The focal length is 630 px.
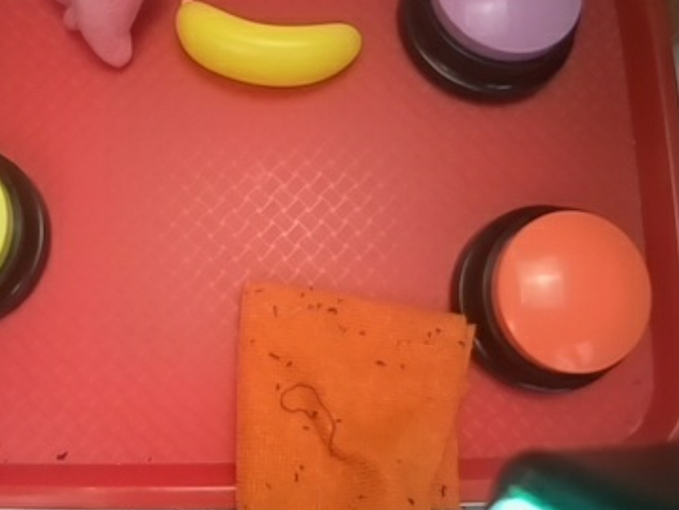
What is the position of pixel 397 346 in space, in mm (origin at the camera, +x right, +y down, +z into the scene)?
(26, 40, 283)

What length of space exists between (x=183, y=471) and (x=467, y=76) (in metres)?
0.229

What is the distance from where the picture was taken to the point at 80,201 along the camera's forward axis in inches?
11.46

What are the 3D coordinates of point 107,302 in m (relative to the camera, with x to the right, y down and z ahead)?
(-0.108, 0.021, 0.283)

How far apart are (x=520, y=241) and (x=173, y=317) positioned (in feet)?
0.521

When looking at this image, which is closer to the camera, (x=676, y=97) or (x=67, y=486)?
(x=67, y=486)

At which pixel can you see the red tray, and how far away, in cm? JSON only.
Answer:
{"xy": [152, 281], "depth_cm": 28.8}

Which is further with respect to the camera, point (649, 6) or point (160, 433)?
point (649, 6)

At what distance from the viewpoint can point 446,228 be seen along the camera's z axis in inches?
12.40

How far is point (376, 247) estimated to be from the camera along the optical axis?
1.008 feet

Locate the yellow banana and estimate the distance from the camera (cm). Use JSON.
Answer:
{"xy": [266, 46], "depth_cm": 29.8}

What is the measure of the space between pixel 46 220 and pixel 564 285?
0.234 metres

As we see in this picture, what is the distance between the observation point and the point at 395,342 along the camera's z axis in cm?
28.3

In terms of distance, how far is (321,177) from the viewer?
1.019 ft

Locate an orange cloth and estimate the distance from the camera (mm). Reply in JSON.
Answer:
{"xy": [348, 408], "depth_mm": 270}

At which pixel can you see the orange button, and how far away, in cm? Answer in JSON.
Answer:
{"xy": [568, 289], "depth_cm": 28.1}

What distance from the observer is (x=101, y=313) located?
28.1 cm

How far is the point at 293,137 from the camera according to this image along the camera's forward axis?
31.3cm

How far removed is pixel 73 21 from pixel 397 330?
215 mm

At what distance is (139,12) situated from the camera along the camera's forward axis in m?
0.316

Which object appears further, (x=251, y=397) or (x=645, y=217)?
(x=645, y=217)
